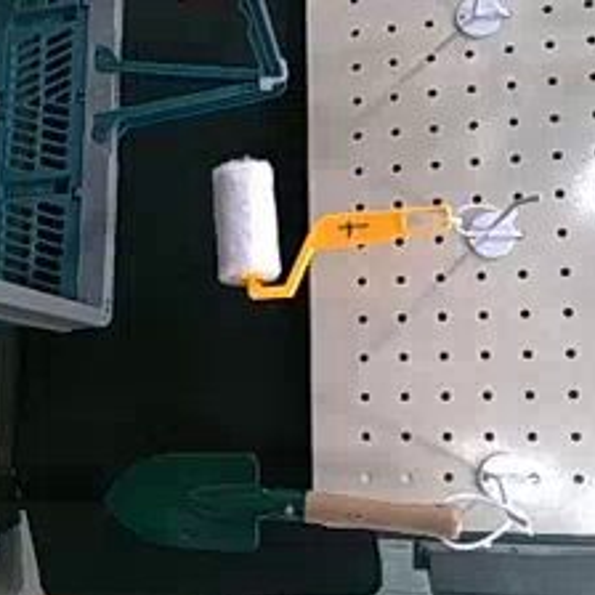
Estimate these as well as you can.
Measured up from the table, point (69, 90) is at 13 centimeters.
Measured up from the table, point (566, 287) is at 2 centimeters.
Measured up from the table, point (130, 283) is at 0 centimeters.
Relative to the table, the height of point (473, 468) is 2 centimeters.
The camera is 46 centimeters above the table.
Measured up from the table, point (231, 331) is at 0 centimeters.
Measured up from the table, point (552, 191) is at 2 centimeters.
